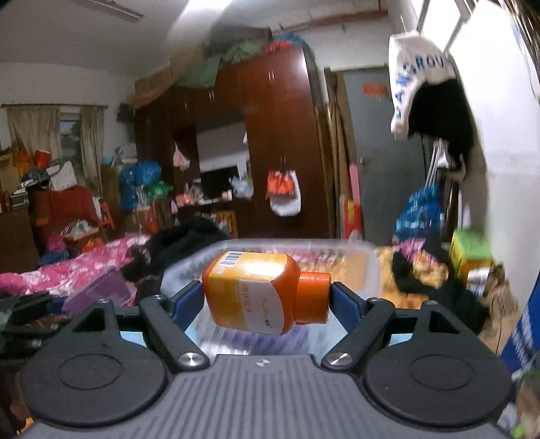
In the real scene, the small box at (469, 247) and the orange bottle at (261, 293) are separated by 114.7 cm, point to point.
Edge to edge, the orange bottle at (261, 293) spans 4.8 cm.
